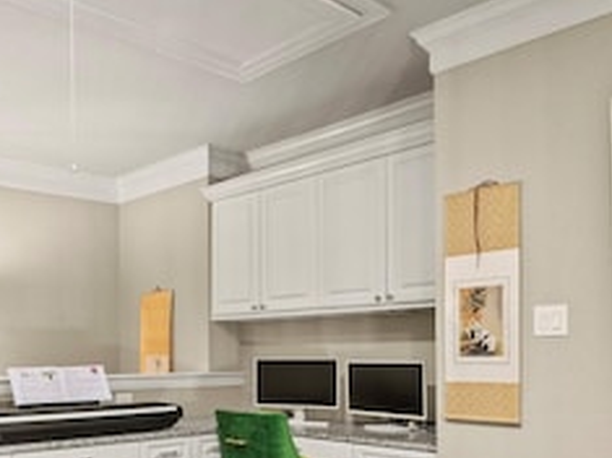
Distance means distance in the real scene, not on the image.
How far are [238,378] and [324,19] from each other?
2608 millimetres

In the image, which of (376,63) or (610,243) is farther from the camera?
(376,63)

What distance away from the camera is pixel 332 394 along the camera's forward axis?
4.37 m

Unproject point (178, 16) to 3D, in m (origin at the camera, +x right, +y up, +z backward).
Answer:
(-0.58, 0.89, -3.15)

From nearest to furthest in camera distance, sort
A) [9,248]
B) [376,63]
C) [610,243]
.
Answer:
1. [610,243]
2. [376,63]
3. [9,248]

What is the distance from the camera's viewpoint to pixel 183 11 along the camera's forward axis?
3.11 metres

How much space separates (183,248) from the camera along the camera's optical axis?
16.9 feet

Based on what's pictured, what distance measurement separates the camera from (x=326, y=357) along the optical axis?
4.72 m

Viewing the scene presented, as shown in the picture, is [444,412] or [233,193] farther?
[233,193]

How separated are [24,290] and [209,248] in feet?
4.57

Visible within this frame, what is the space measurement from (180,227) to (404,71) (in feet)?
6.49

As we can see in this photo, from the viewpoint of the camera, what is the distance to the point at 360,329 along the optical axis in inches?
181

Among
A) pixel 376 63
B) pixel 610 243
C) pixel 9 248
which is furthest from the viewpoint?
pixel 9 248

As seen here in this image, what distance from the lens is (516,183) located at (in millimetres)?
3325

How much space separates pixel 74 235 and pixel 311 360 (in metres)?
2.10

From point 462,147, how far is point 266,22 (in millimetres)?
1045

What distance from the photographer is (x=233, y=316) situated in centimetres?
477

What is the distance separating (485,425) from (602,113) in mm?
1337

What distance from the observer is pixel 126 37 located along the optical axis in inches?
128

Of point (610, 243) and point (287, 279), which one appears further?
point (287, 279)

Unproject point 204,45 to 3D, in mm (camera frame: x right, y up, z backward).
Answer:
(-511, 841, -3463)

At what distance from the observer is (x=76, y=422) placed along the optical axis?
137 inches

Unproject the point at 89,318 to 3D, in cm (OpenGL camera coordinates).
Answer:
(-170, -70, -528)
